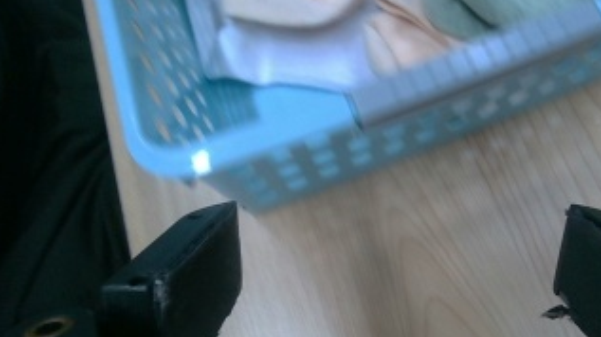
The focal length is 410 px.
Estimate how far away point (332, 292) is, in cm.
18.6
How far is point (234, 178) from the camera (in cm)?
14.8
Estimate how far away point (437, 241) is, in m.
0.189
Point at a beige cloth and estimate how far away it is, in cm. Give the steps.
Position in the image: (281, 4)
Opposite edges: (222, 4), (357, 4)
Apparent size = 357 - 222 = 135 px
Physical size ≈ 6.7 cm
Depth = focal length * physical size / apparent size = 410 * 6.7 / 135 = 20.3 cm
